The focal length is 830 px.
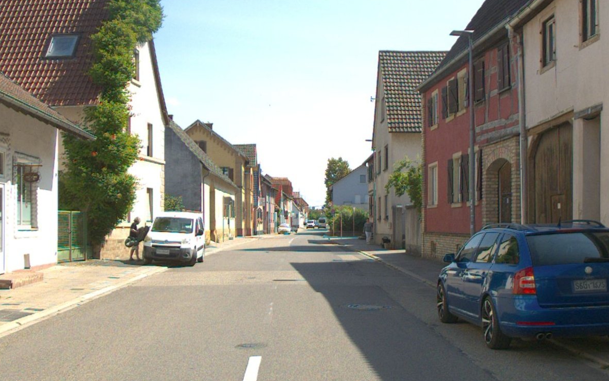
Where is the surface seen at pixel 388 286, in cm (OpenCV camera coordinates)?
(190, 208, 1890)

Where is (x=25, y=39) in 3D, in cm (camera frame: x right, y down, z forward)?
(-1072, -552, 3176)

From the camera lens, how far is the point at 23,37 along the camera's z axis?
31908mm

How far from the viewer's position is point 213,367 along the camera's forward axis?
28.0ft

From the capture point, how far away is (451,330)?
37.5 feet

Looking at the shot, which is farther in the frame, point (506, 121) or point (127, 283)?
point (506, 121)

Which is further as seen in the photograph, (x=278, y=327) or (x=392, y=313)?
(x=392, y=313)

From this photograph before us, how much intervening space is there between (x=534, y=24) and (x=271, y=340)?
12.3 m

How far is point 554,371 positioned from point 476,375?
1189mm

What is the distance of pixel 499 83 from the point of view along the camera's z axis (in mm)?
22600

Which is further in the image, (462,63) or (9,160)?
(462,63)

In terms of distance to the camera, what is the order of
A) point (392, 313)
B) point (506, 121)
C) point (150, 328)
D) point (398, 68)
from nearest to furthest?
point (150, 328) → point (392, 313) → point (506, 121) → point (398, 68)

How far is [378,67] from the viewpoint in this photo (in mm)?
49372

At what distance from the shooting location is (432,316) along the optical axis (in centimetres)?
1294

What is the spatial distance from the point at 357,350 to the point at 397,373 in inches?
57.0

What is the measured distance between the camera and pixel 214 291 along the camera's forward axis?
57.1 ft

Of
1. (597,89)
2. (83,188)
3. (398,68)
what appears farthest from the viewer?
(398,68)

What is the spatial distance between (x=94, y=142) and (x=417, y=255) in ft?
41.6

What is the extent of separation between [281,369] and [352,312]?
5.28m

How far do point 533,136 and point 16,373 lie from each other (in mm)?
14633

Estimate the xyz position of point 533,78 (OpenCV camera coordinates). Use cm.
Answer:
(539, -252, 1980)

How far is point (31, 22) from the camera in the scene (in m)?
32.5

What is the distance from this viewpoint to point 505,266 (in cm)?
960
